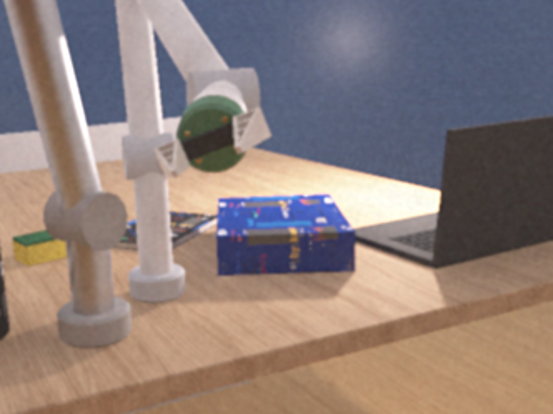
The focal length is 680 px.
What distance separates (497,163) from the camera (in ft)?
3.40

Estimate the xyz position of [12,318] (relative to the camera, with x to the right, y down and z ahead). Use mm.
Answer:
(-345, 147, 858)

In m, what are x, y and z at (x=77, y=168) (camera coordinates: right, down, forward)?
(-0.218, -0.042, 0.729)

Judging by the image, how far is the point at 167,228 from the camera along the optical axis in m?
0.91

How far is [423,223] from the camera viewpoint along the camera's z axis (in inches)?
48.72

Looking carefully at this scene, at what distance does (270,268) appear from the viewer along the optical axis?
3.333ft

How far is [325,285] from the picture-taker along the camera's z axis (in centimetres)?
97.3

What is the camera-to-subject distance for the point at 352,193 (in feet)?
5.05

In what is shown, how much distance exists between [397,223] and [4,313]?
2.328 feet

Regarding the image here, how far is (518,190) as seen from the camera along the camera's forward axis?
1.08 metres

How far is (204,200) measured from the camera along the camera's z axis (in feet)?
4.96
